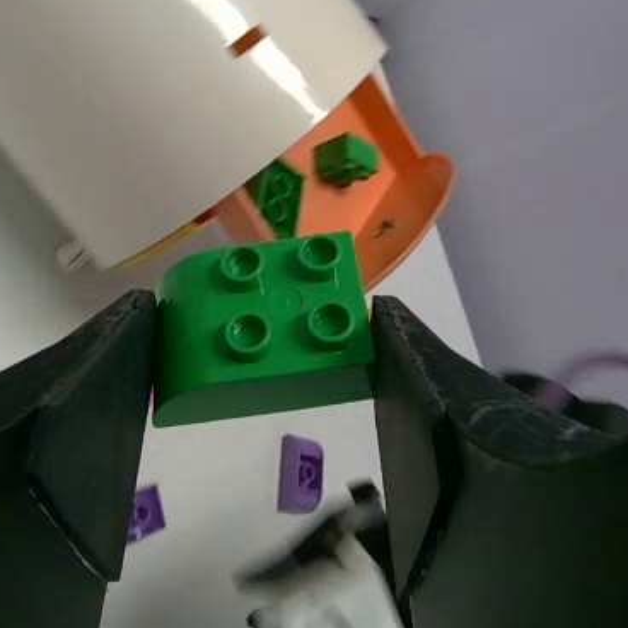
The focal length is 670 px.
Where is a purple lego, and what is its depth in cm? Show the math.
Location: (302, 456)
Edges: (298, 513), (304, 438)
Size in the image = sqrt((304 - 298)^2 + (513 - 438)^2) = 75 px
True size: about 6.2 cm
Depth = focal length * true size / size in the image = 670 * 6.2 / 75 = 55.4 cm
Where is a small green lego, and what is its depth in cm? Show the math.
Location: (347, 159)
Edges: (316, 170), (377, 148)
Size in the image = sqrt((377 - 316)^2 + (170 - 148)^2) = 65 px
True size: about 4.5 cm
Depth = focal length * true size / size in the image = 670 * 4.5 / 65 = 46.4 cm
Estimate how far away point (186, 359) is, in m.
0.132
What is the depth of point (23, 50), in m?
0.343
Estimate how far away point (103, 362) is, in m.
0.103
